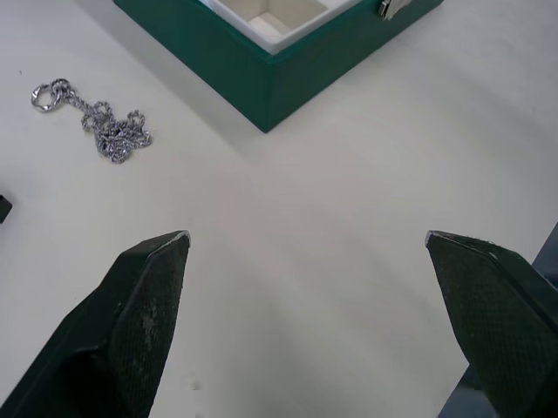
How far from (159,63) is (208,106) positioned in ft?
0.172

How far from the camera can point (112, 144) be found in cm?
21.6

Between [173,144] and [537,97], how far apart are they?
28.2cm

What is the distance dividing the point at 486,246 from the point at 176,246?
77 mm

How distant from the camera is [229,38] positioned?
0.185 metres

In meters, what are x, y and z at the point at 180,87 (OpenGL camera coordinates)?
(-0.068, 0.083, -0.234)

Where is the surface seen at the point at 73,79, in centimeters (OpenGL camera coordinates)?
(-14.0, 8.8, -23.2)

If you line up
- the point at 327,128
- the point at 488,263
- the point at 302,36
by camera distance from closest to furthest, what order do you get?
the point at 488,263, the point at 302,36, the point at 327,128

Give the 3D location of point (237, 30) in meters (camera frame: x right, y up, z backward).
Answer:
(-0.022, 0.095, -0.182)

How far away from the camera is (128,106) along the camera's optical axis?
224 millimetres

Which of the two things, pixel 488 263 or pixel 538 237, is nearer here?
pixel 488 263

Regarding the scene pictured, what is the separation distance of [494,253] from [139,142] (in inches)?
7.90

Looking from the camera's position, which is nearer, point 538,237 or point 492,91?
point 538,237

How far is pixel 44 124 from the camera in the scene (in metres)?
0.223

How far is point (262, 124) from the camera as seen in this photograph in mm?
217

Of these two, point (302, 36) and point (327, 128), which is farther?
point (327, 128)

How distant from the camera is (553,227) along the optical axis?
8.60 inches

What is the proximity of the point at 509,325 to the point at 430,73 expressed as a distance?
0.254 m

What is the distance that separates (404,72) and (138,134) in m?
0.203

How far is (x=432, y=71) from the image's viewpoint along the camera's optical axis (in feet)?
0.893

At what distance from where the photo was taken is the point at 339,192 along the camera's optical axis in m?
0.214

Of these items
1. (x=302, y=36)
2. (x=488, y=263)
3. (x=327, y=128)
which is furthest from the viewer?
(x=327, y=128)

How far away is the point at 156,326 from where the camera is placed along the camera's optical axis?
73 millimetres
